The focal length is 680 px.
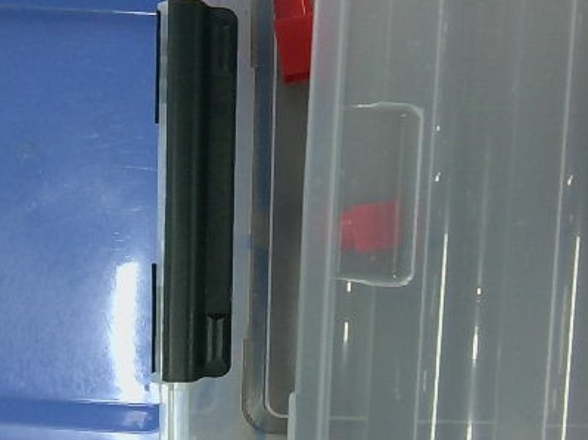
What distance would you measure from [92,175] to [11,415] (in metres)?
0.181

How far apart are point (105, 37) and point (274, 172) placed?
154 mm

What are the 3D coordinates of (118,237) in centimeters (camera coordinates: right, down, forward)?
(-12.6, 1.3, 48.9)

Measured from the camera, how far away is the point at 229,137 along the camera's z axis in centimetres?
32.7

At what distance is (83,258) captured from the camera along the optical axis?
49.0cm

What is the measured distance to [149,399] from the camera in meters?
0.491

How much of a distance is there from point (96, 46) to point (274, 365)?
261 mm

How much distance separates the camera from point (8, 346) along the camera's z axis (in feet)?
1.609

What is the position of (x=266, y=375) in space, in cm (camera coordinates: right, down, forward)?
(-2.0, 11.3, 48.6)

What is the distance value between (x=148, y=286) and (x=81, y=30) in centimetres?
18.8

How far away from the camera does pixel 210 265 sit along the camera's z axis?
325mm

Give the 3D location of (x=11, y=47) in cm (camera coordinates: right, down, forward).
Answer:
(-20.2, -12.3, 48.8)

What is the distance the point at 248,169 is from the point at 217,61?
161 mm

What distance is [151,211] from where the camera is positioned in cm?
48.9

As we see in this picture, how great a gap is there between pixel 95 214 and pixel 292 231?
0.143m

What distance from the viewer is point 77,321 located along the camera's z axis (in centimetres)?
49.0

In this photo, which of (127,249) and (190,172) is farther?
(127,249)

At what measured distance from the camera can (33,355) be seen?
1.609ft

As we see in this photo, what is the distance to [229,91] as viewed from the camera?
32.7cm

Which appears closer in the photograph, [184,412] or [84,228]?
[184,412]
